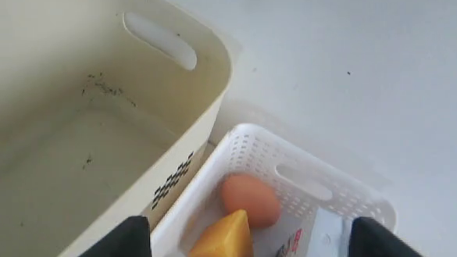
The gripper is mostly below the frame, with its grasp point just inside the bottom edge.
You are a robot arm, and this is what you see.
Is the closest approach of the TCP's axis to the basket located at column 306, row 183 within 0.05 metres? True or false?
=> False
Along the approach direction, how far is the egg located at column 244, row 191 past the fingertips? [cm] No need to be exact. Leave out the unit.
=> 20
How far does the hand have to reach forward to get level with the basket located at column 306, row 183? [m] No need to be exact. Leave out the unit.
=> 0.20
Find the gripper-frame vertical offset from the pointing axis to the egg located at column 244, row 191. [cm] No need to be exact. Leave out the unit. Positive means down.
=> 9
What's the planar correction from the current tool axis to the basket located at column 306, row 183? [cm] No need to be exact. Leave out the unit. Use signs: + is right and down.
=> (5, 8)
